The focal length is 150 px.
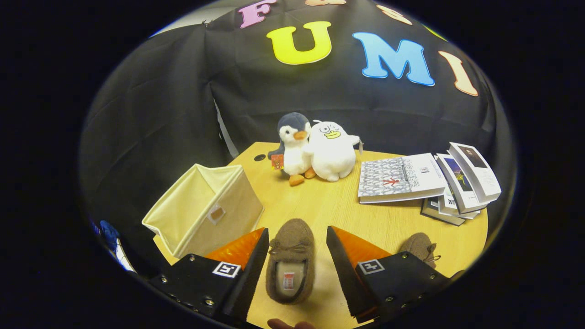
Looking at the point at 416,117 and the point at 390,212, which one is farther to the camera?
the point at 416,117

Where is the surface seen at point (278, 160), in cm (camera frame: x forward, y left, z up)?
(45.5, 5.9, 3.6)

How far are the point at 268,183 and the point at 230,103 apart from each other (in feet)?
2.33

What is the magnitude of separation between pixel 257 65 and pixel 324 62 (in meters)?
0.36

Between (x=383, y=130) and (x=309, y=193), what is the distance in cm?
48.0

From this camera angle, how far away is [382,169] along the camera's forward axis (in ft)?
1.31

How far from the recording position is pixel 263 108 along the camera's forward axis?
2.499ft

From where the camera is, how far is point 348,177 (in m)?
0.48

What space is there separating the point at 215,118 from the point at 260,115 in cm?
38.6

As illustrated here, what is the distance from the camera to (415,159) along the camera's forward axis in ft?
1.18

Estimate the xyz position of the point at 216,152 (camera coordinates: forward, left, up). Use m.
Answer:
(0.973, 0.584, 0.150)

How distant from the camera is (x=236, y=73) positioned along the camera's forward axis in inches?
25.78

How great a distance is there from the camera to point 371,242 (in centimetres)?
27.6

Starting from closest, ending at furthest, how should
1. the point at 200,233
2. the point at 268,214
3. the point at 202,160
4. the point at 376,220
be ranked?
the point at 200,233, the point at 376,220, the point at 268,214, the point at 202,160

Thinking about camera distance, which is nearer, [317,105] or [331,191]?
[331,191]

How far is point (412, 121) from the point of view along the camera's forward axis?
48.5cm

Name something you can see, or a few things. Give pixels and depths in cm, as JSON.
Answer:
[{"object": "table", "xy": [329, 205], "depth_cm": 39.4}]

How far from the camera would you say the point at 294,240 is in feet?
0.86
